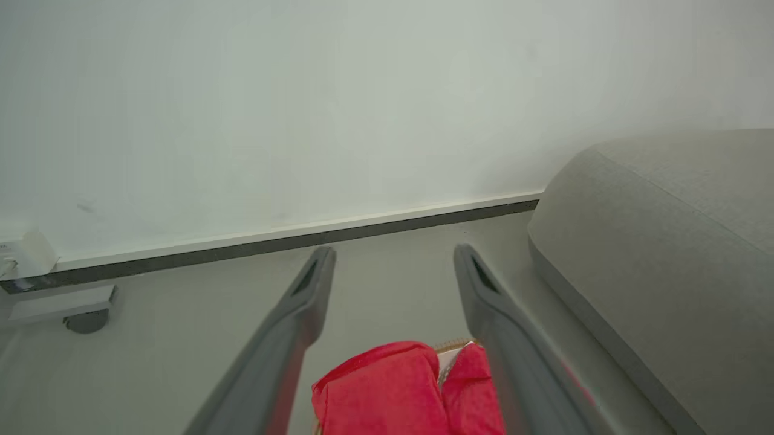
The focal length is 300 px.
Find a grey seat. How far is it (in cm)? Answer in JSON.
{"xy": [651, 225], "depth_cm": 41.0}
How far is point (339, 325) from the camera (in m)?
0.58
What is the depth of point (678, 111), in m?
0.83
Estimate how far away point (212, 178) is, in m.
0.56
